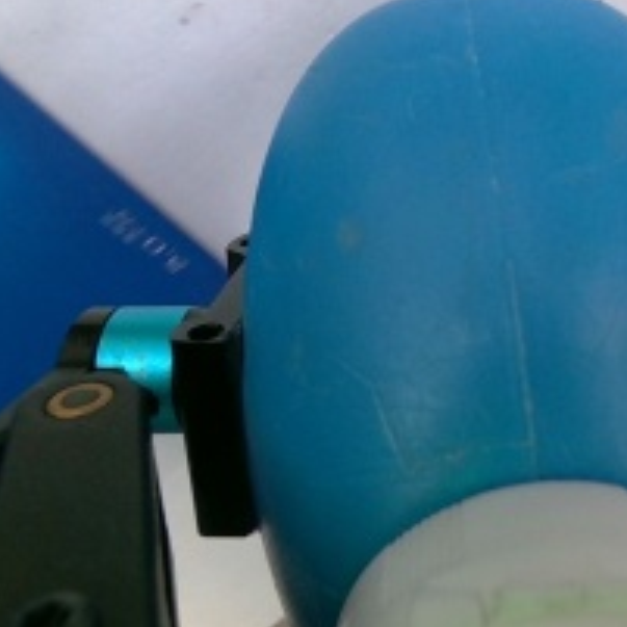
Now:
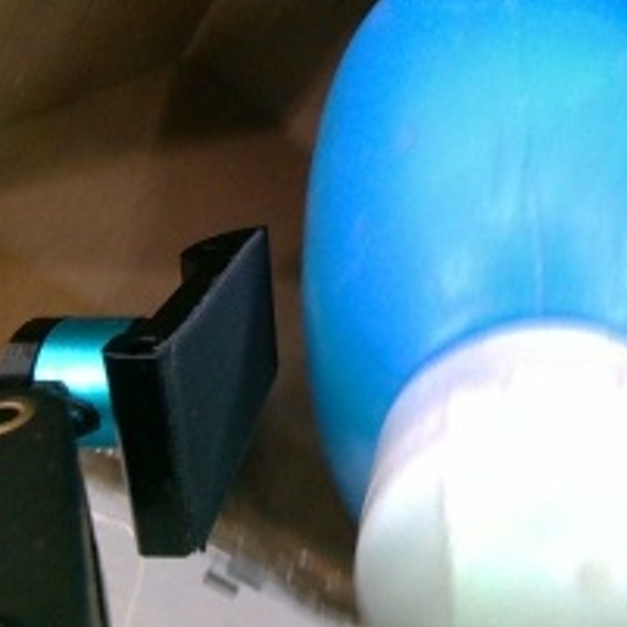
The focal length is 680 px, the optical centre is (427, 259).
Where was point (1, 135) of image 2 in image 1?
out of view
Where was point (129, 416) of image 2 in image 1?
on the gripper
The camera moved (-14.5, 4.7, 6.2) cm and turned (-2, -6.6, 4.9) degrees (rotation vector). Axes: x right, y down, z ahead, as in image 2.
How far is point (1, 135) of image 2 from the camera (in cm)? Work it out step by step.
Match in image 1: out of view, so can't triangulate
Estimated depth: about 12.2 cm
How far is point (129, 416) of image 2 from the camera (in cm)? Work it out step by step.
Match in image 1: it moves with the camera, so can't triangulate
Estimated depth: about 6.9 cm
